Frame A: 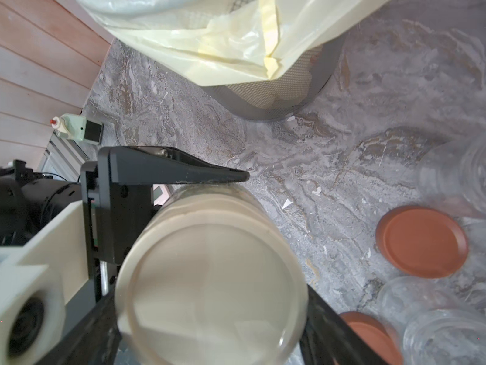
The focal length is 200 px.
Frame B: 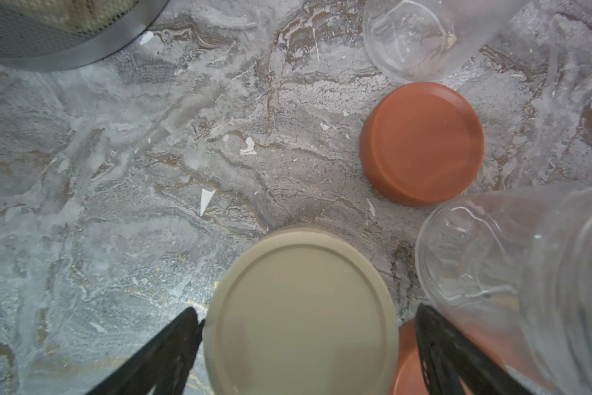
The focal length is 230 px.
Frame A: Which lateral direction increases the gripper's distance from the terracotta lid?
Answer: left
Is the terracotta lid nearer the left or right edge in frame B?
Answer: right
